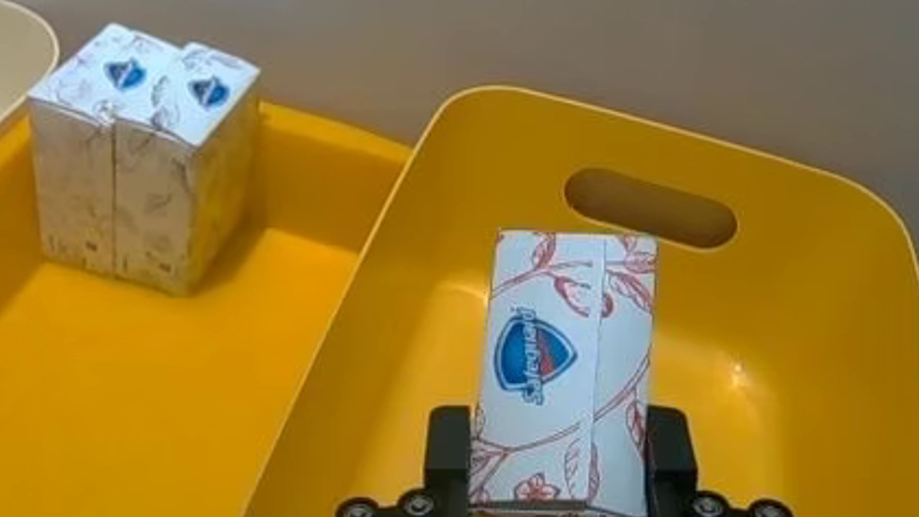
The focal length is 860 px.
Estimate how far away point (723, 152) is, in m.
0.370
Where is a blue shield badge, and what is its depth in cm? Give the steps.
Pixel: (532, 358)
Edge pixels: (503, 388), (552, 326)
Size in pixels = sqrt((552 - 503)^2 + (388 - 326)^2) = 79 px
Real size: about 1.5 cm
Distance from the camera = focal length * real size / size in pixels = 860 * 1.5 / 79 = 16.3 cm
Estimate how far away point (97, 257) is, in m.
0.393
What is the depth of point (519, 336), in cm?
16.6
